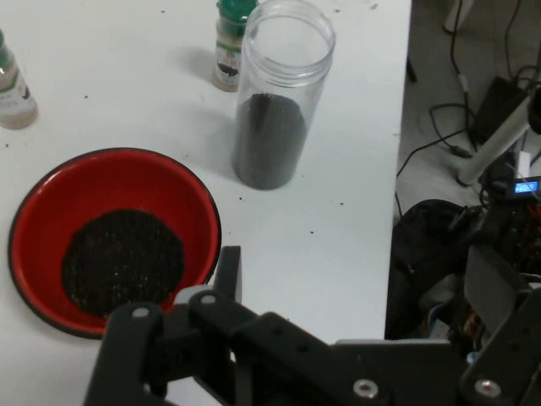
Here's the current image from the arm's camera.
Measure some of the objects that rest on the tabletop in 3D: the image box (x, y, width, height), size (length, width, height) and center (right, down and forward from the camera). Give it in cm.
red bowl: [8, 148, 213, 190], [15.1, 13.5, 6.0], [-12.3, 3.1, 42.1] cm

